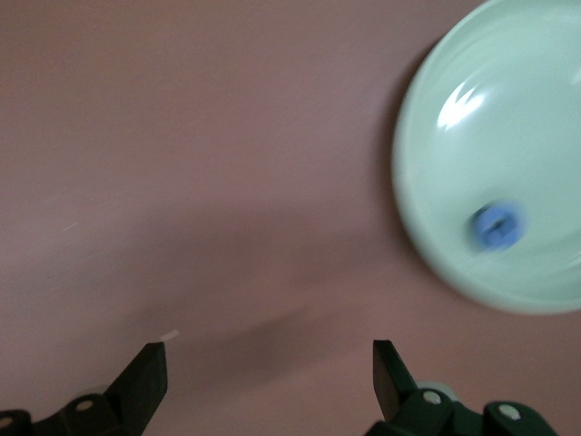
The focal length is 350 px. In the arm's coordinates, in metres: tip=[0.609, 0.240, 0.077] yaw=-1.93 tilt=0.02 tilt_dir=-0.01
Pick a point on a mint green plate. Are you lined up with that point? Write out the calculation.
Mint green plate: pixel (488, 131)
Where the gripper would land: (276, 294)
Error right in the picture ≈ 0.143 m
Error up in the picture ≈ 0.109 m
Picture right, in the arm's axes = (cos(yaw), sin(yaw)) = (cos(-1.93), sin(-1.93)) = (-0.352, -0.936)
Picture up, in the arm's axes = (-sin(yaw), cos(yaw)) = (0.936, -0.352)
Move = error right × picture right + error up × picture up = 0.143 × (-0.352, -0.936) + 0.109 × (0.936, -0.352) = (0.052, -0.172) m
Target = tip + move = (0.609, 0.240) + (0.052, -0.172) = (0.661, 0.068) m
Length of the move = √(0.052² + (-0.172)²) = 0.180 m
Lined up (within 0.02 m)? 0.180 ≥ 0.02, so no
